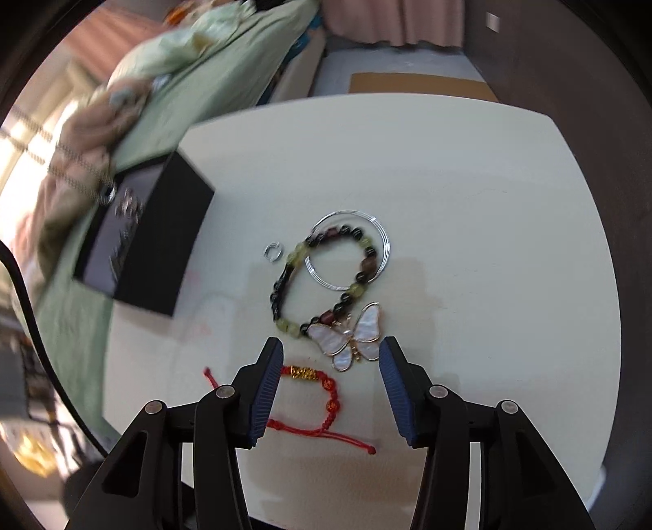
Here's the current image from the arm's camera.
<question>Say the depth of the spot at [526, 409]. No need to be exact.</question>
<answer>roughly 9 centimeters</answer>
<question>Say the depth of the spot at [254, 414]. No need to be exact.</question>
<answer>roughly 7 centimeters</answer>
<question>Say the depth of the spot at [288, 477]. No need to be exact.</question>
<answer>roughly 11 centimeters</answer>
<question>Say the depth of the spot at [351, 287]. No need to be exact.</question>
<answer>roughly 14 centimeters</answer>
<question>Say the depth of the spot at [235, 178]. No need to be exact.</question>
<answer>roughly 19 centimeters</answer>
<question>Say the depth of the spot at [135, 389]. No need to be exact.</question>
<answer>roughly 15 centimeters</answer>
